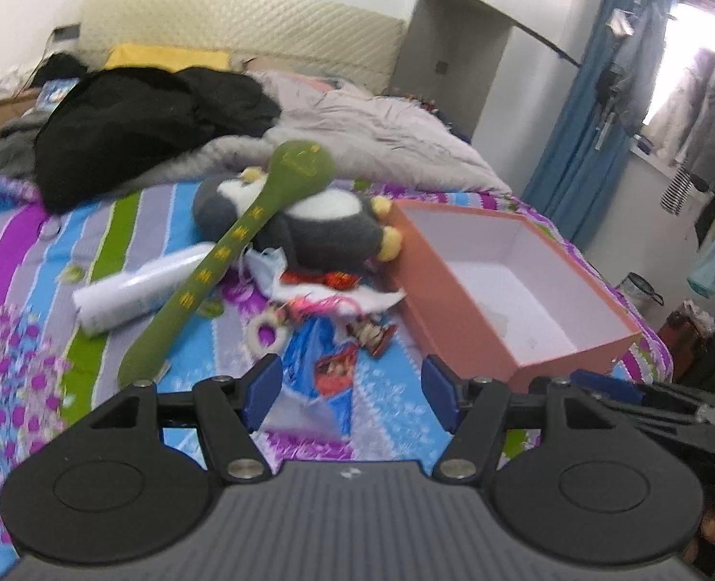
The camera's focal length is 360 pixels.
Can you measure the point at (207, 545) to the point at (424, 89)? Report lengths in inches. 96.7 inches.
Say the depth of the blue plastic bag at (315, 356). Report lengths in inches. 14.2 inches.
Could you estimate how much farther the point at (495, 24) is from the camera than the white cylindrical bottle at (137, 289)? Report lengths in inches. 46.9 inches.
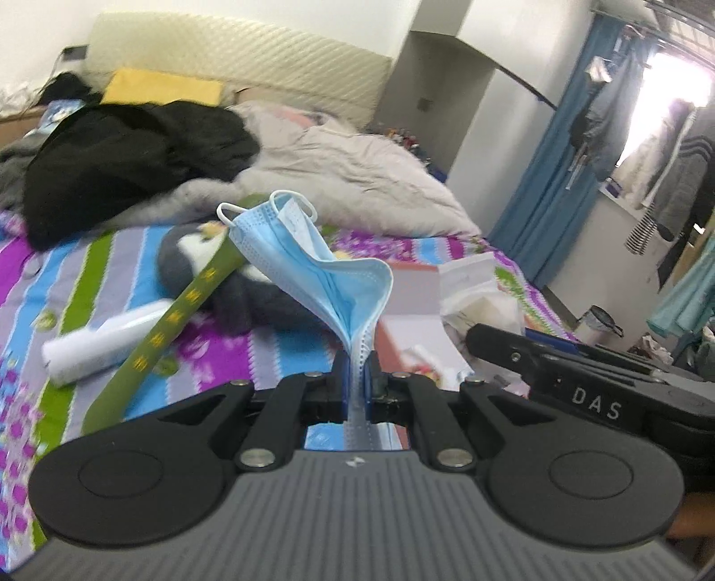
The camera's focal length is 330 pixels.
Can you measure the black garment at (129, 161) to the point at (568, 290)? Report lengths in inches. 103.8 inches.
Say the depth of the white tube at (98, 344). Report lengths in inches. 12.5 inches.
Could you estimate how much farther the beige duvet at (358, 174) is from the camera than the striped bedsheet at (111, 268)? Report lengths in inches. 22.7 inches.
